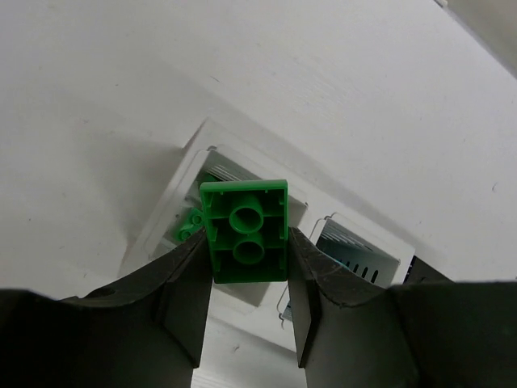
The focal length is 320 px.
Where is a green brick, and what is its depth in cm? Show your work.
Position in the image: (245, 213)
Opposite edges: (206, 233), (286, 230)
Span in the image = √((286 − 206)² + (233 − 230)²) = 80 px
Actual span ≈ 3.3 cm
Distance from the camera = focal length × actual span / span in the image = 320 × 3.3 / 80 = 13.2 cm
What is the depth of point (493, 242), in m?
0.47
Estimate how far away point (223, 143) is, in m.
0.19
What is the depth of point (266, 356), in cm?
34.0
